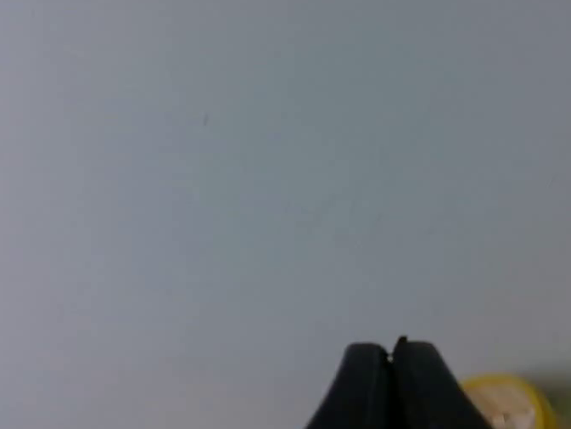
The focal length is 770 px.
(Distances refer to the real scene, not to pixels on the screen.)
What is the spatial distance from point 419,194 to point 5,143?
0.321m

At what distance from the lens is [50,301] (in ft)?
2.297

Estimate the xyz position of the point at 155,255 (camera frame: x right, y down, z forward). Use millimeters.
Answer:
(-108, 34, 659)

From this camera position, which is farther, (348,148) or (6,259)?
(6,259)

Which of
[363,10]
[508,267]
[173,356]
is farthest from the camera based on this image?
[173,356]

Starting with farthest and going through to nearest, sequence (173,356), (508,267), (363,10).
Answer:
(173,356) → (508,267) → (363,10)

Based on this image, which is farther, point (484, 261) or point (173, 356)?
point (173, 356)

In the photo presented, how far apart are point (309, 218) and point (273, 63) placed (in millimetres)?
135

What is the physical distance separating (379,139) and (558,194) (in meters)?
0.146

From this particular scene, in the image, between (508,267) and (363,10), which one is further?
(508,267)

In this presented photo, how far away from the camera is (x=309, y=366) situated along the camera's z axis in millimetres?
698

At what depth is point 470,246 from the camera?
0.615m

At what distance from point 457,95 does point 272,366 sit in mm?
303

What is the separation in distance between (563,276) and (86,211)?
0.391 m

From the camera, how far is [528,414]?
59.7 centimetres

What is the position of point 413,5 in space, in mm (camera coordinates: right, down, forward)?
(87, -143, 518)

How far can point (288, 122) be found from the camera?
58.0 cm

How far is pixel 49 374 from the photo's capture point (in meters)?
0.751

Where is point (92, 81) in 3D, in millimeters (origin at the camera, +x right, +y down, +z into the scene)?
(-140, -97, 577)

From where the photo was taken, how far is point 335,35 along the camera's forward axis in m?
0.537

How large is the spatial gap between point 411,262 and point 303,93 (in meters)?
0.171

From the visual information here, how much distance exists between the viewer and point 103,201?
63.5 centimetres

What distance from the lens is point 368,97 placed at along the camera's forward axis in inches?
22.11
